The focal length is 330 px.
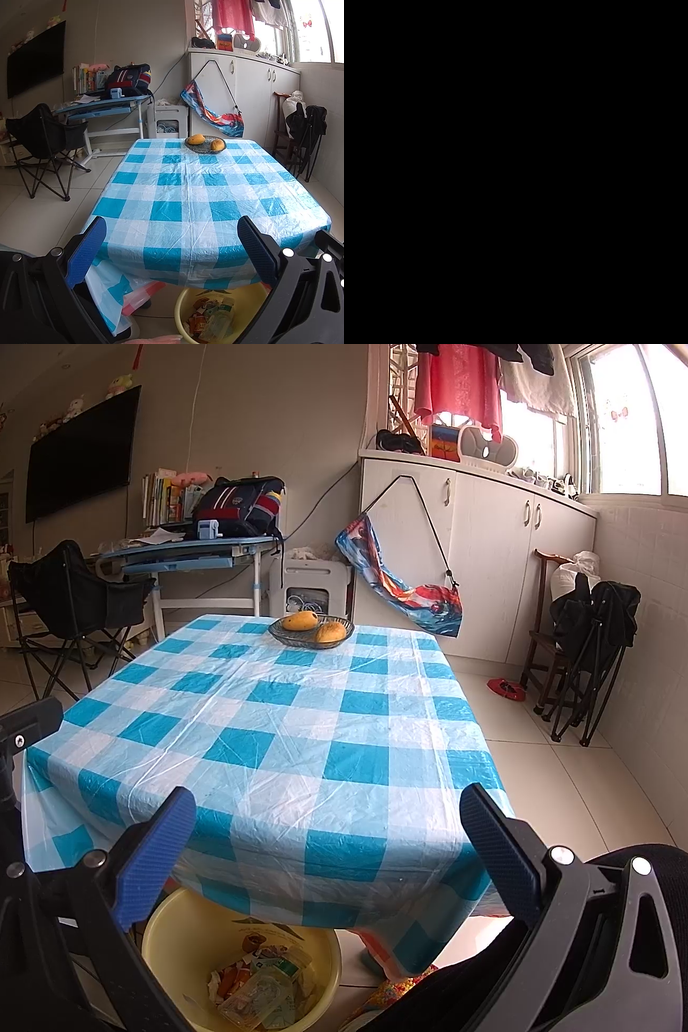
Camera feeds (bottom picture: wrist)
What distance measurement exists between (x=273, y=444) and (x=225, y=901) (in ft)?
5.924

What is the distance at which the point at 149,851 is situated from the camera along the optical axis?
0.071m

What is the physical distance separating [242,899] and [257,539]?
116.1cm

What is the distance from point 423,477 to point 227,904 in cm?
149.3

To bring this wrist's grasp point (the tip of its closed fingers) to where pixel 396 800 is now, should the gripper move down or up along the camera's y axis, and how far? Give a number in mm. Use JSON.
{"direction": "down", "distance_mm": 45}

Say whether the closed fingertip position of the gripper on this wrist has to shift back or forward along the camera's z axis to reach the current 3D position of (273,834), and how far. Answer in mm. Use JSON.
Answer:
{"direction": "forward", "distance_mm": 78}

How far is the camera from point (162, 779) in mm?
234

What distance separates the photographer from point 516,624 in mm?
1406

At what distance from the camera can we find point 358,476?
1.355 m

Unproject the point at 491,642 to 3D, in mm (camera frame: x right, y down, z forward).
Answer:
(718, -225, 1462)

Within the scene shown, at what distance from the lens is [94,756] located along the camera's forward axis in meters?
0.240

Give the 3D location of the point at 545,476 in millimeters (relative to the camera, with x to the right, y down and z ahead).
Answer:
(1092, -1133, 1212)

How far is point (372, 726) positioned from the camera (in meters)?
0.336

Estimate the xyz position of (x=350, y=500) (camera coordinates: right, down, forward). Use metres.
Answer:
(0.045, -0.921, 1.411)

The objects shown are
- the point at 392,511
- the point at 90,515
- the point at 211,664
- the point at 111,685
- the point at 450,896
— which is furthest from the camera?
the point at 90,515

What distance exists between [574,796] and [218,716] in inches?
41.96

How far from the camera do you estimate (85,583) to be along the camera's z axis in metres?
0.794

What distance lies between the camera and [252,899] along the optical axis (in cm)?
26.8

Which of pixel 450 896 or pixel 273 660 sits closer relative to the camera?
pixel 450 896

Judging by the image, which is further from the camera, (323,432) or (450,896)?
(323,432)

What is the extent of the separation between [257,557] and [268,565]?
0.095m

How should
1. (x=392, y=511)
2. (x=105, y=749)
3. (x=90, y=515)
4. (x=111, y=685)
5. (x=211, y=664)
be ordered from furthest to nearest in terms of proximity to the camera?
(x=90, y=515), (x=392, y=511), (x=211, y=664), (x=111, y=685), (x=105, y=749)

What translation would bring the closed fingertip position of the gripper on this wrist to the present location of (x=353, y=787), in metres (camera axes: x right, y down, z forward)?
(0.013, 0.038, 0.124)

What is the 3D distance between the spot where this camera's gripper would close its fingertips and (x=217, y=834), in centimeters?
13.4

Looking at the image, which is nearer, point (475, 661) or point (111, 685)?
point (111, 685)

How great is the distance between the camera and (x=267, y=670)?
44.6cm

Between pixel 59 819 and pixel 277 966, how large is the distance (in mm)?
346
